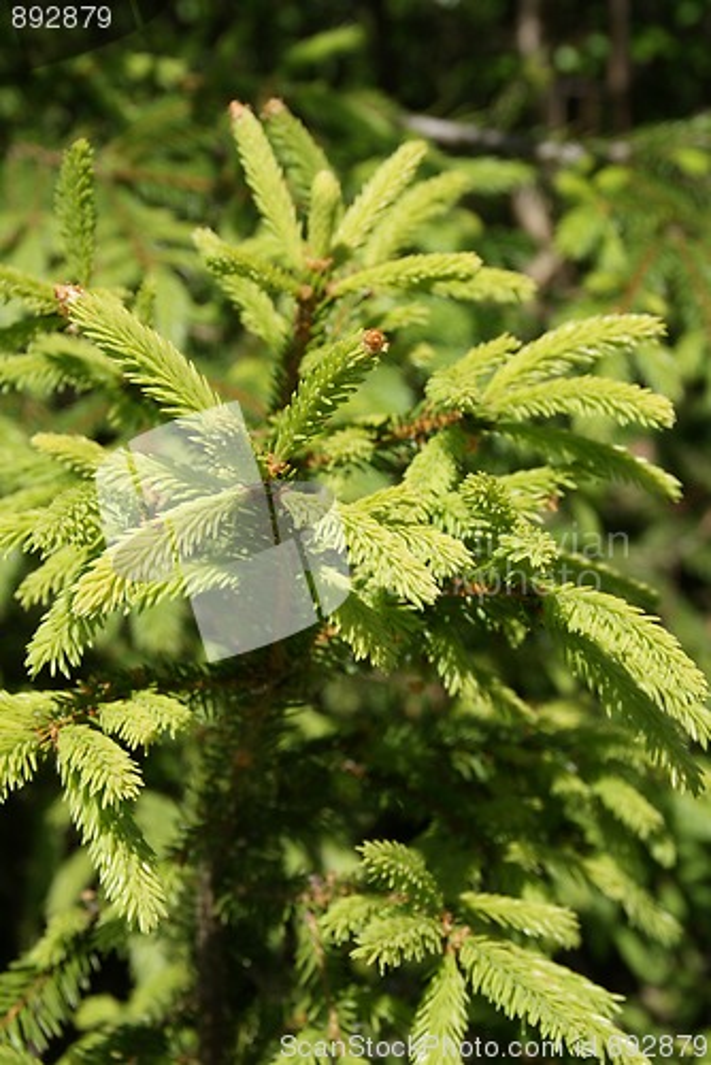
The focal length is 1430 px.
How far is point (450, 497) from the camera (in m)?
0.476
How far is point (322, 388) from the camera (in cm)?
44.1
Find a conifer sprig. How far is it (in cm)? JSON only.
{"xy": [267, 182], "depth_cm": 52.8}
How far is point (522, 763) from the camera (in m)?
0.601
